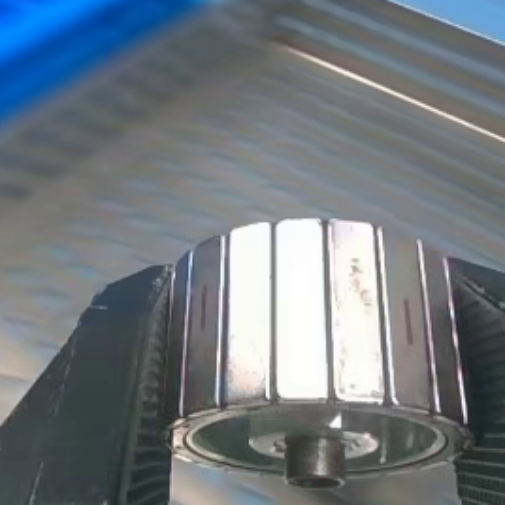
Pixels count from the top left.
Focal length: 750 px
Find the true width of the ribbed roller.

Approx. 31 millimeters.

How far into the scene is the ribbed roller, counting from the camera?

Approx. 75 millimeters.

